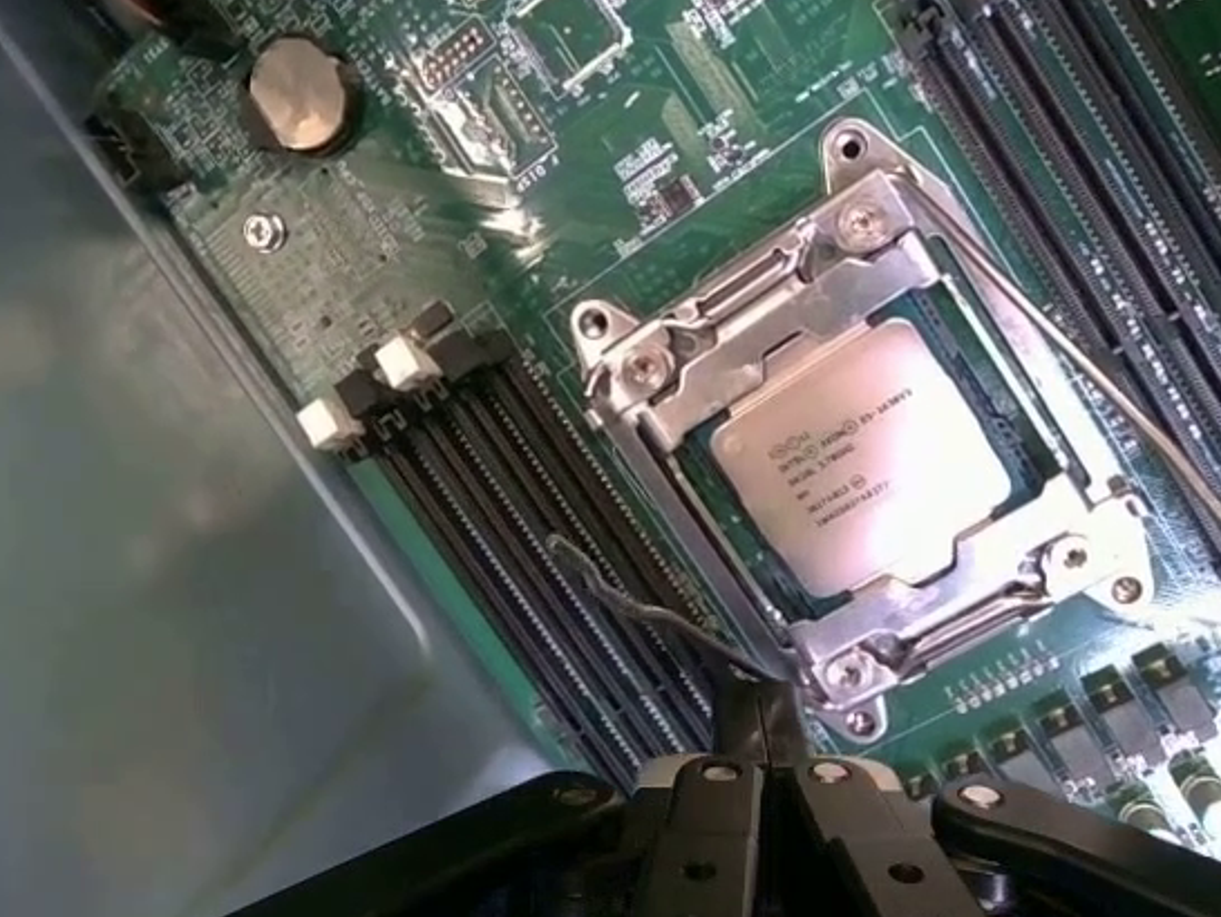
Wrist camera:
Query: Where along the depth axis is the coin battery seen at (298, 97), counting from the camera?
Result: 16.3 cm
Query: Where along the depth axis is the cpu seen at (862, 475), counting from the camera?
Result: 15.7 cm
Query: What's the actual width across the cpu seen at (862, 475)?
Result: 4.3 cm
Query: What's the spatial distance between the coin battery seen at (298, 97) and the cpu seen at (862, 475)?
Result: 12.6 cm
